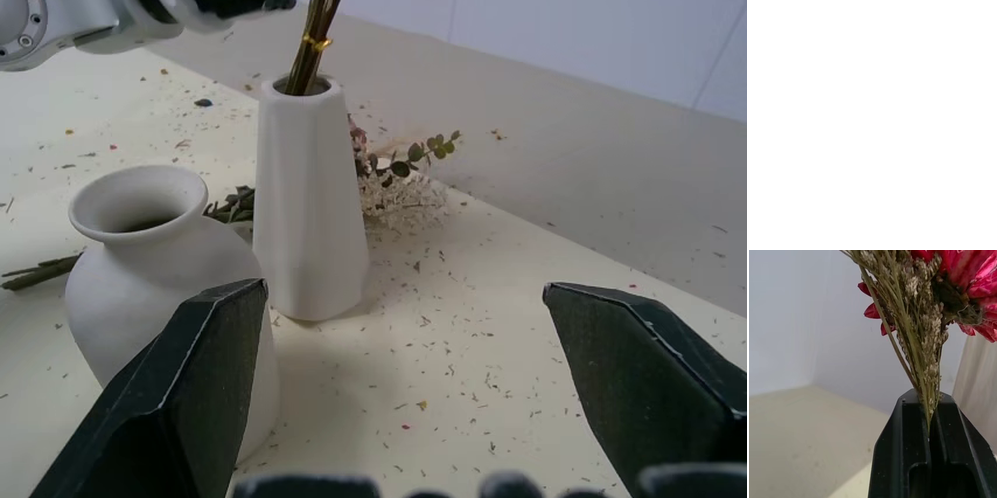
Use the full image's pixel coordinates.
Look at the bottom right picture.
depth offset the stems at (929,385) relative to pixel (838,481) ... -31 cm.
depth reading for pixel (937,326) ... 8 cm.
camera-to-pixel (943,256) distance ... 8 cm.
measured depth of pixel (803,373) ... 85 cm.
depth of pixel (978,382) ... 89 cm.
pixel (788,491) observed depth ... 35 cm.
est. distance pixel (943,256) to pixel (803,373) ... 81 cm.
